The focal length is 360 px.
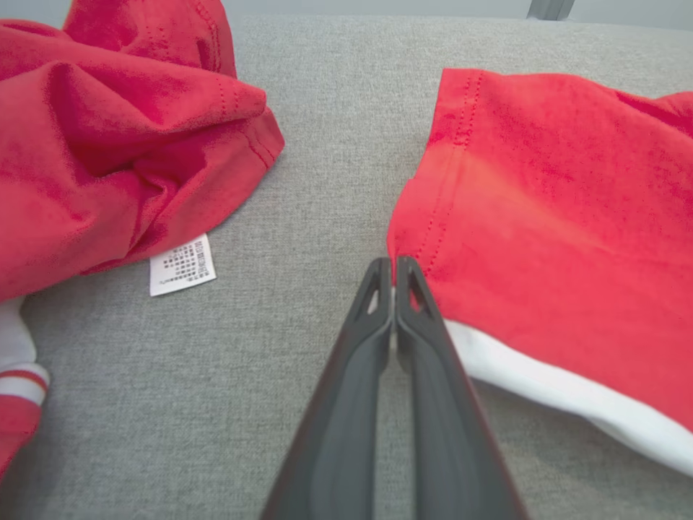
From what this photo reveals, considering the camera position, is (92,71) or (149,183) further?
(149,183)

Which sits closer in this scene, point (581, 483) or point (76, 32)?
point (581, 483)

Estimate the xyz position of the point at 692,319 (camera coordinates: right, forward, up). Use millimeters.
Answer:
(136, 123, -24)

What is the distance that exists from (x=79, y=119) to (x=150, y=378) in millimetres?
96

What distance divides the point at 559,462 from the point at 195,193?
0.566 ft

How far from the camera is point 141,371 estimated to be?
0.466ft

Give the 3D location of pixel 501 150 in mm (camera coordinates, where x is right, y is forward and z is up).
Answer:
(72, 157, 51)

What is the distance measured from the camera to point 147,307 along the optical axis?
15.4 cm

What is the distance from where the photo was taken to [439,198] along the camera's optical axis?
0.147 metres

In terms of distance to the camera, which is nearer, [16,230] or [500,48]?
[16,230]

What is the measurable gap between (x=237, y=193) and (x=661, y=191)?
0.187 metres

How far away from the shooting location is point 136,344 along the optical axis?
14.7 cm

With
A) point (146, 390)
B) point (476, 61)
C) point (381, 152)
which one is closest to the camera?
point (146, 390)

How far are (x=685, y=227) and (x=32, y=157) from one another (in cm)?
24.4

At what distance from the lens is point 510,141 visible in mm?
155

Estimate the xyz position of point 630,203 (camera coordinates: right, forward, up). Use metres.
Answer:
(0.122, 0.138, 0.024)

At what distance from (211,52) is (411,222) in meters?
0.125

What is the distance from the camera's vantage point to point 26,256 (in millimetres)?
113

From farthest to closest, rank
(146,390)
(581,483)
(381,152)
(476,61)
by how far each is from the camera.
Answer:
(476,61), (381,152), (146,390), (581,483)

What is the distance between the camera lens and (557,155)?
14.8cm

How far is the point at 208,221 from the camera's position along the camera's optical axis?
0.165 meters

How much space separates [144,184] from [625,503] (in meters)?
0.218

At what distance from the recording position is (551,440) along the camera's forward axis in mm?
120
